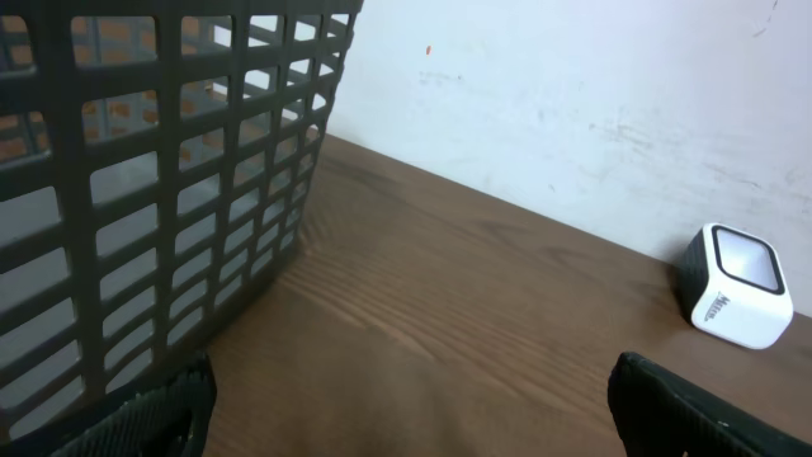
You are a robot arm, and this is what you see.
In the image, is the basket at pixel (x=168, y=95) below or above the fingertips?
above
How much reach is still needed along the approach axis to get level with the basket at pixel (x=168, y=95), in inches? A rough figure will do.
approx. 3 inches
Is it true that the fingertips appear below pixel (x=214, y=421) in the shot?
no
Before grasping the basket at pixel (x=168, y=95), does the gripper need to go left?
yes
